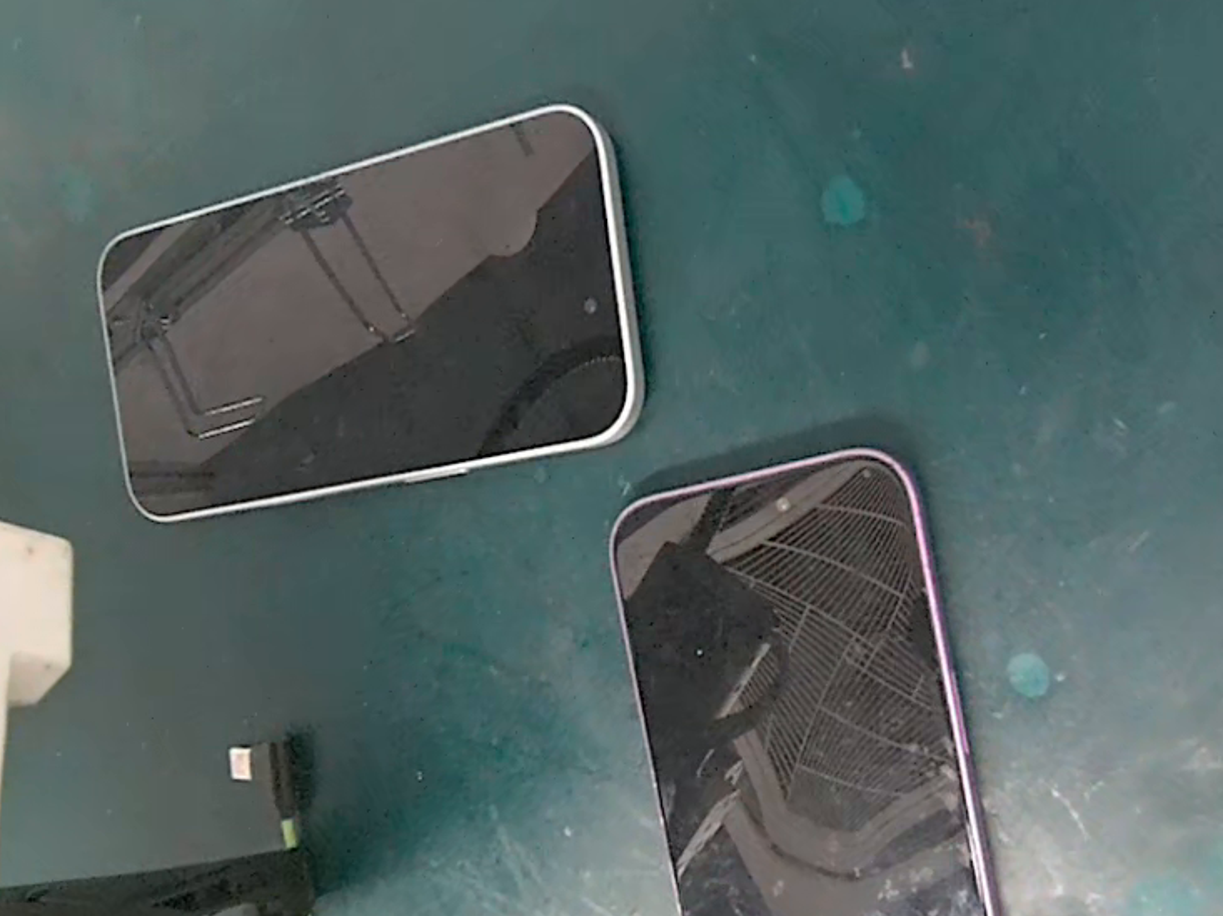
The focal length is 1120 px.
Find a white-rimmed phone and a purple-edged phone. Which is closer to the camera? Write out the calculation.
White-rimmed phone: at (367, 327), depth: about 27.7 cm
Purple-edged phone: at (780, 606), depth: about 25.1 cm
Depths: 25.1 < 27.7
Closer to the camera: purple-edged phone
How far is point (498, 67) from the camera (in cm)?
26.4
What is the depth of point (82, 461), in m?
0.311
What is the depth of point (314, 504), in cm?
28.9
